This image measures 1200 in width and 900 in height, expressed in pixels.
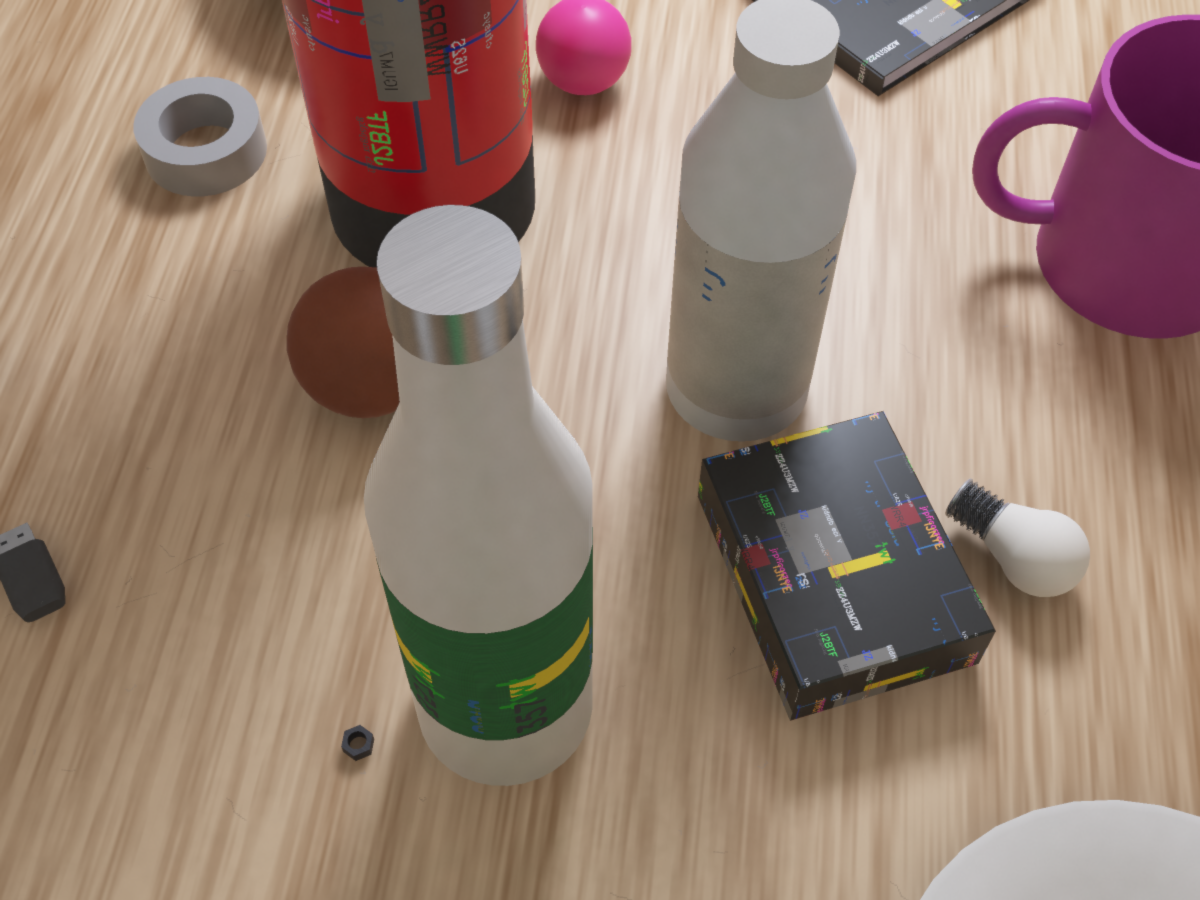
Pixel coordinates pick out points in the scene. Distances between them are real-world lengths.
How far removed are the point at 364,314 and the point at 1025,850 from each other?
0.936ft

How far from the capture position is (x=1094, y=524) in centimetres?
53.5

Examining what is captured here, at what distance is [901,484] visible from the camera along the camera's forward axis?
511 millimetres

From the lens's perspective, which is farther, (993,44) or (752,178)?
(993,44)

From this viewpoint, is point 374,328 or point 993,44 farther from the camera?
point 993,44

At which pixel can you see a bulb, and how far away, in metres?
(1024, 540), 0.500 metres

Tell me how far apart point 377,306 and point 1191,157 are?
343 millimetres

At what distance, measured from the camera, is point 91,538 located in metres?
0.53

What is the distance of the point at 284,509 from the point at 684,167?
19.7 centimetres

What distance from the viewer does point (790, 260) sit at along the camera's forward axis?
0.47m

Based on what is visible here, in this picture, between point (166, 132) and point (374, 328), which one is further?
point (166, 132)

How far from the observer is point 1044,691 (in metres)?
0.50

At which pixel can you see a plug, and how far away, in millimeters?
(29, 574), 512 millimeters

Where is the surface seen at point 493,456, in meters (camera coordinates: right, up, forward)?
(-0.025, -0.002, 0.339)

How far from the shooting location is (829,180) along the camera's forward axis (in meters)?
0.45

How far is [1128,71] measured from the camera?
0.56 m

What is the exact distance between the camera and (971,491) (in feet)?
1.70

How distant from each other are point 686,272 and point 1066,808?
0.699 feet

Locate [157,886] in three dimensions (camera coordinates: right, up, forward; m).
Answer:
(-0.141, -0.139, 0.460)
